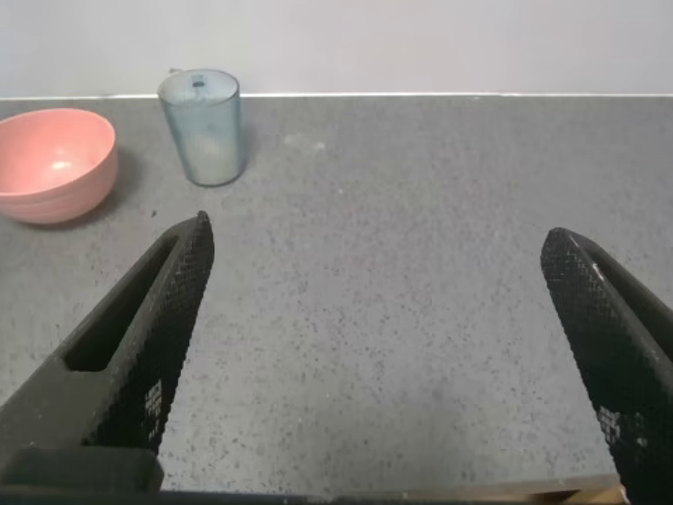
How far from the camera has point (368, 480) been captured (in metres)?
0.323

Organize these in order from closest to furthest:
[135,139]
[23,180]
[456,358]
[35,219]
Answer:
[456,358], [35,219], [23,180], [135,139]

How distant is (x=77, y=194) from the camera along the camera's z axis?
0.444m

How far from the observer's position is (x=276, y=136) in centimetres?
61.7

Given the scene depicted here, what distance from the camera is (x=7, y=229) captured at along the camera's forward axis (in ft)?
1.588

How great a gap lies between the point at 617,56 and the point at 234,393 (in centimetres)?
73.1

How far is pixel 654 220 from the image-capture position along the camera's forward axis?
1.717 ft

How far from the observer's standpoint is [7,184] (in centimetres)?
49.0

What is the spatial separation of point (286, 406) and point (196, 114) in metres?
0.298

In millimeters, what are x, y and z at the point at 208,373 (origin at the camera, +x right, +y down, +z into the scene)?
(-106, 101, 377)

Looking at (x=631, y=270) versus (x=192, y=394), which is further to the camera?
(x=631, y=270)

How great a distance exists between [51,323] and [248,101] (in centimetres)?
41.3

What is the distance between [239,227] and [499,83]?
18.82 inches

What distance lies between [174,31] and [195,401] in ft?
1.642

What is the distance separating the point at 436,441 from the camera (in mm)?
343

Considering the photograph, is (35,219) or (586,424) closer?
(586,424)

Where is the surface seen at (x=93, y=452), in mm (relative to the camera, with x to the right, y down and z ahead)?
(-34, 28, 62)

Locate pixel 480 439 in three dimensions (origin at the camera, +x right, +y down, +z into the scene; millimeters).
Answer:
(110, 143, 345)

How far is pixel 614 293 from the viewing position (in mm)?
93

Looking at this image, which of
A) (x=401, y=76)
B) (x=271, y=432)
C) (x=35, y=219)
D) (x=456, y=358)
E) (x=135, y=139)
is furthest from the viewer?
(x=401, y=76)

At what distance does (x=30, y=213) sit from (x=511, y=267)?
48.0 centimetres

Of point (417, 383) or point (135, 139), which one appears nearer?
point (417, 383)

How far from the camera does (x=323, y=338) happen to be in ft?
1.323
